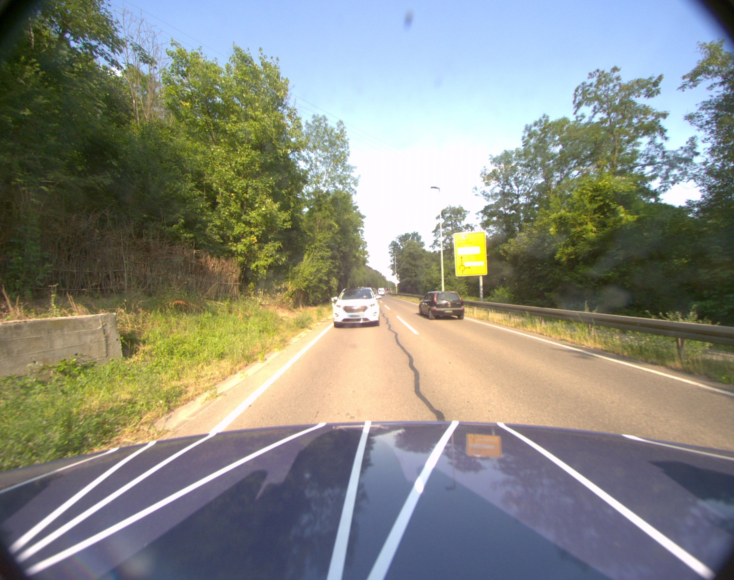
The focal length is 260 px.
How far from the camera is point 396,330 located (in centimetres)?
1024

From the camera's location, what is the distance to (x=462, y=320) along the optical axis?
8793 mm

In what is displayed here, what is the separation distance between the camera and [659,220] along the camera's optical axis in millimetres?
8649

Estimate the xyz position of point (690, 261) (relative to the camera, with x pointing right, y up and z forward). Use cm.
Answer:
(1134, 111, 907)

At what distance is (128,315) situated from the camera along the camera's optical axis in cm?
601

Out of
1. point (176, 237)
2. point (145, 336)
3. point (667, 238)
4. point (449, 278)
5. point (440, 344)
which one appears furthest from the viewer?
point (449, 278)

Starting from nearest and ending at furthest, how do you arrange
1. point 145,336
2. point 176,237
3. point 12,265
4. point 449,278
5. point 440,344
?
point 12,265, point 145,336, point 440,344, point 176,237, point 449,278

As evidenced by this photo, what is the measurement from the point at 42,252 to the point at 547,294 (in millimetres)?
19417

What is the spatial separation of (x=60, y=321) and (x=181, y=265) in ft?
13.1

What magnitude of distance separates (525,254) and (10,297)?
1891 cm

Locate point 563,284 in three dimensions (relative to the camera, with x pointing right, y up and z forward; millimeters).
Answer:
(9523, 414, 12561)

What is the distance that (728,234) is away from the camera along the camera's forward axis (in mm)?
8211

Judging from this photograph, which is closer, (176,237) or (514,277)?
(176,237)

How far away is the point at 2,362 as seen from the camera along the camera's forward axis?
129 inches

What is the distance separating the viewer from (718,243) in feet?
27.3

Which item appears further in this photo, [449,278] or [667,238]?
[449,278]

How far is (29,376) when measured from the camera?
11.6 feet

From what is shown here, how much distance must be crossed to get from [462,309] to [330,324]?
256 inches

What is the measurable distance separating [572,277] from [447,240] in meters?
33.1

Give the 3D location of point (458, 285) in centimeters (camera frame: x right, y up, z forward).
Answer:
(1148, 90, 3279)

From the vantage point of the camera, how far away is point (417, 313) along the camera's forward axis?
56.1ft

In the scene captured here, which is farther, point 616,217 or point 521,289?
point 521,289

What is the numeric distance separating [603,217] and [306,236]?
2092 cm
